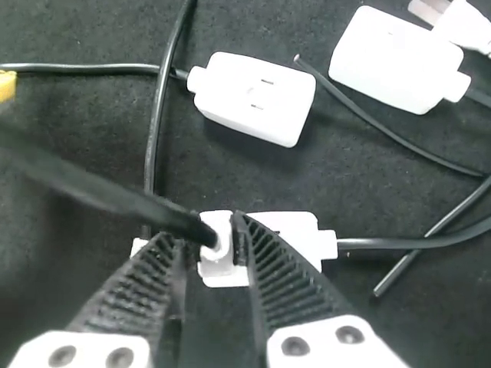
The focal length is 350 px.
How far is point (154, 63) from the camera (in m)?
0.177
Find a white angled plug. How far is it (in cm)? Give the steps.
Location: (387, 57)
Opposite edges: (341, 38), (465, 92)
Span in pixels = sqrt((465 - 341)**2 + (92 - 38)**2) = 135 px
Physical span ~ 5.6 cm
Depth = focal length * physical span / span in pixels = 350 * 5.6 / 135 = 14.5 cm
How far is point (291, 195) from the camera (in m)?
0.163
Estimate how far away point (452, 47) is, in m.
0.145
